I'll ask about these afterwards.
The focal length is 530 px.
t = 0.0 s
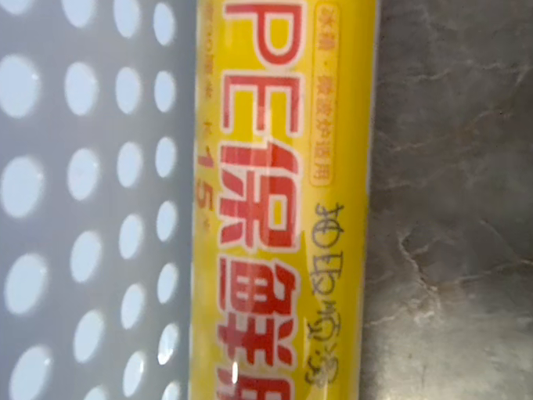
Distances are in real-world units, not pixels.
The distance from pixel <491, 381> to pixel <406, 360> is 2.1 cm.
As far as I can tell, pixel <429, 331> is 13.5 cm from the camera.
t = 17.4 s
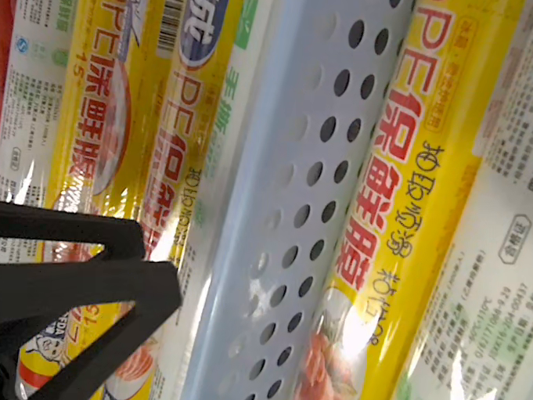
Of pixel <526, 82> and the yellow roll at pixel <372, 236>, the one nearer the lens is pixel <526, 82>.
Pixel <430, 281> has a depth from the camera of 17.0 cm.
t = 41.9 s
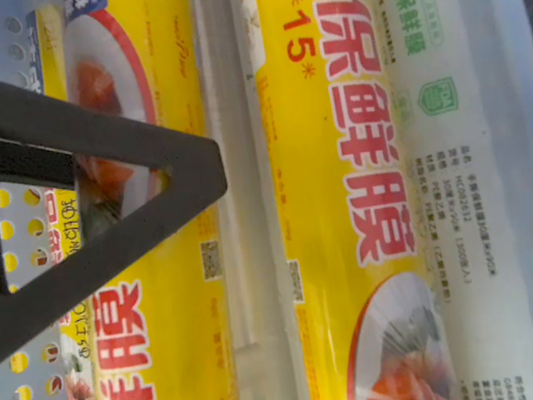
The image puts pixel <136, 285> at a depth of 14.7 cm.
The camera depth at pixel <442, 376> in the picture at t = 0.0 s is 13.5 cm.
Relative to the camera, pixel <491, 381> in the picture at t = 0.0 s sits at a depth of 13.1 cm.
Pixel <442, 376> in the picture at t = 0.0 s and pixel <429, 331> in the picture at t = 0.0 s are 1.2 cm apart.
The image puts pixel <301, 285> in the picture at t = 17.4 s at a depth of 19.3 cm.
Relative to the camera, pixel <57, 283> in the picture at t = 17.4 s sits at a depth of 14.9 cm.
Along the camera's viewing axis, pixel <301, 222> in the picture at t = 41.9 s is 13.9 cm out.
